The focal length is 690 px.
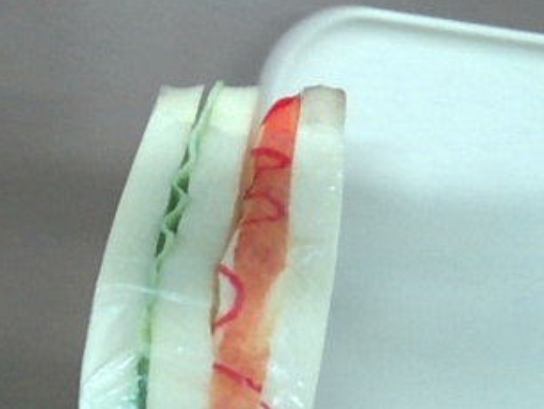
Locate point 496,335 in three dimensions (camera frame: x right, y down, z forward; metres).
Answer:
(0.097, 0.057, 0.297)

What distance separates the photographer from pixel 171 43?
0.269 m

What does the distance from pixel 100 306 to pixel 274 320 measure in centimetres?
3.5

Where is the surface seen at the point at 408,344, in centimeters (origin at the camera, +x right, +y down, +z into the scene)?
(5.9, 6.1, 29.6)

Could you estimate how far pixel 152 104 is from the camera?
0.273 metres

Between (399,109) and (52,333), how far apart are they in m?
0.171

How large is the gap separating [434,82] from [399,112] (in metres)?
0.017

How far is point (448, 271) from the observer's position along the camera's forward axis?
0.952 feet

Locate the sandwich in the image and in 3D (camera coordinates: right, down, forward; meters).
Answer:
[210,338], at (-0.012, 0.026, 0.131)

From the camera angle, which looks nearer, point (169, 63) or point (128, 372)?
point (128, 372)

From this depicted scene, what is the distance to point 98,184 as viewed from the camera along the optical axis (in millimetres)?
278

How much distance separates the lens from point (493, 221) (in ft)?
0.940

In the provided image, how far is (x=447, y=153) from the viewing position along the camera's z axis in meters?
0.280

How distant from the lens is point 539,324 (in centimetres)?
29.6

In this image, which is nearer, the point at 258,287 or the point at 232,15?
the point at 258,287

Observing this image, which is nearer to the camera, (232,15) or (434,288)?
(232,15)

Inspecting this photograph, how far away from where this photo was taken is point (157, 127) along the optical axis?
16.7 cm

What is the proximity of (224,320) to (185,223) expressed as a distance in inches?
0.97
